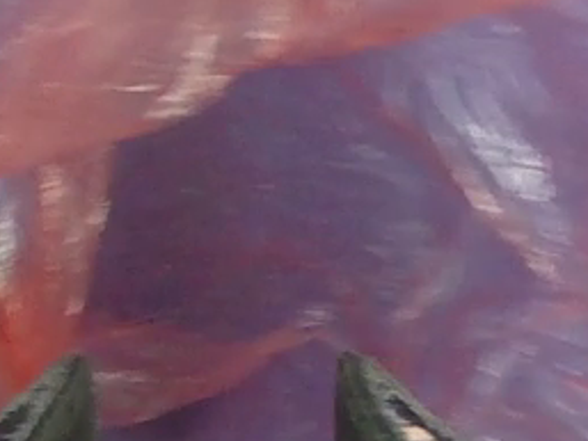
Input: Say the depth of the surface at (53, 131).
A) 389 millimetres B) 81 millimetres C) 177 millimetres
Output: C)
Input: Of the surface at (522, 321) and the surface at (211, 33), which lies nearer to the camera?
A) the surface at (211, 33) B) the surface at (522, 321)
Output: A)
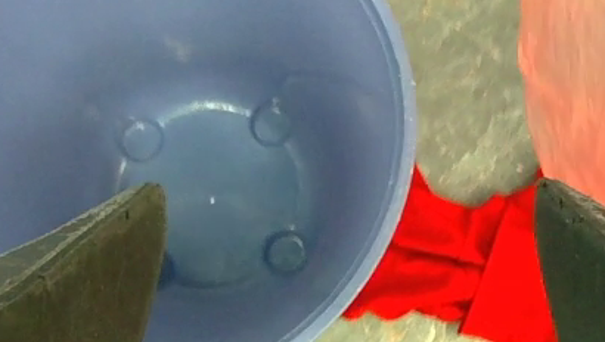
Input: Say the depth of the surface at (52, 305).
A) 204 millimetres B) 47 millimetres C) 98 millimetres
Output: C)
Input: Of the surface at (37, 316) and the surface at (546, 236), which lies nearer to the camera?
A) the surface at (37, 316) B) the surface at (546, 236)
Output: A)
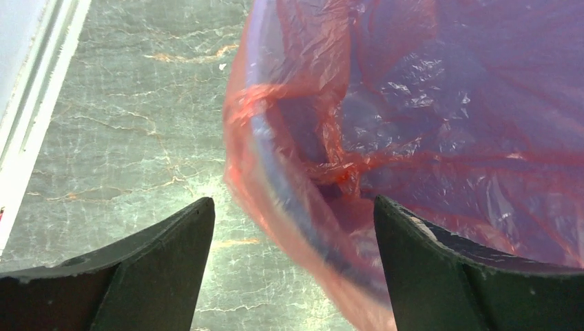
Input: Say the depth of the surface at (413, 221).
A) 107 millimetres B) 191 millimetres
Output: A)
